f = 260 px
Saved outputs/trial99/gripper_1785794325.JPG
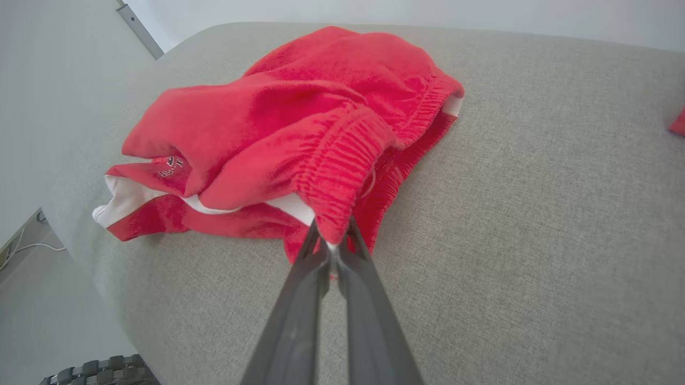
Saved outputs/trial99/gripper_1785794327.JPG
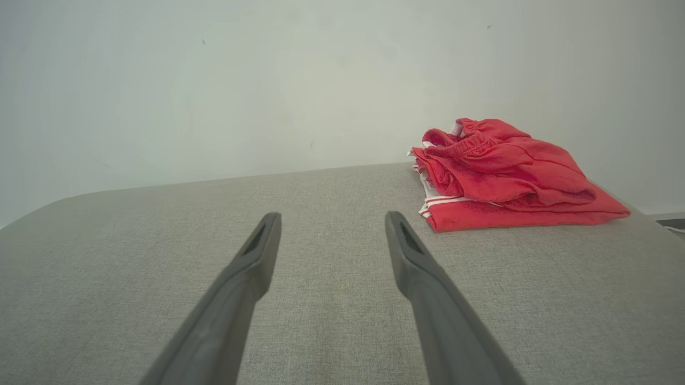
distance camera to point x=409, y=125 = 567mm.
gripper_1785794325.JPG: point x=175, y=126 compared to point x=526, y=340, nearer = Point x=526, y=340.
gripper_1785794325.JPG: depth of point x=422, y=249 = 164mm.
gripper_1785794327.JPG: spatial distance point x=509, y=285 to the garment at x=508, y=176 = 122mm.
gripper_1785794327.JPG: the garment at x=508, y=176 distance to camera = 276mm.
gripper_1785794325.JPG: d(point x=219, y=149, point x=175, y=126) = 38mm.
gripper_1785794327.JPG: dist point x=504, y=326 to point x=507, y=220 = 123mm.
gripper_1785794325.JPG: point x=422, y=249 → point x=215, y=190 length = 127mm.
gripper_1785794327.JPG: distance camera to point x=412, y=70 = 516mm.
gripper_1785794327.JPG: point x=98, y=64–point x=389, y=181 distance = 657mm.
